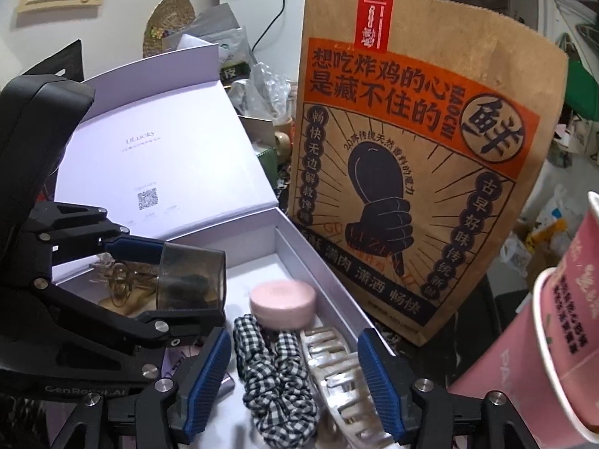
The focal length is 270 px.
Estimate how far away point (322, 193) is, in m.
0.19
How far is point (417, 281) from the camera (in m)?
0.17
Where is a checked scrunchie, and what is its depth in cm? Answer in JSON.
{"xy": [276, 381], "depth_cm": 13.5}
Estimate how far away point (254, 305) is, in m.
0.19
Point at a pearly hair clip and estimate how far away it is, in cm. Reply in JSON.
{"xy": [343, 381], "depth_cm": 12.5}
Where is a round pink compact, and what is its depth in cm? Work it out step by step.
Pixel: (284, 305)
Opposite edges: (250, 305), (316, 305)
Span in the image = 316 - 250 = 66 px
Actual span ~ 4.8 cm
Depth = focal length * actual span / span in the image = 270 * 4.8 / 66 = 19.6 cm
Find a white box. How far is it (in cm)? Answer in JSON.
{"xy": [334, 287], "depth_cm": 17.9}
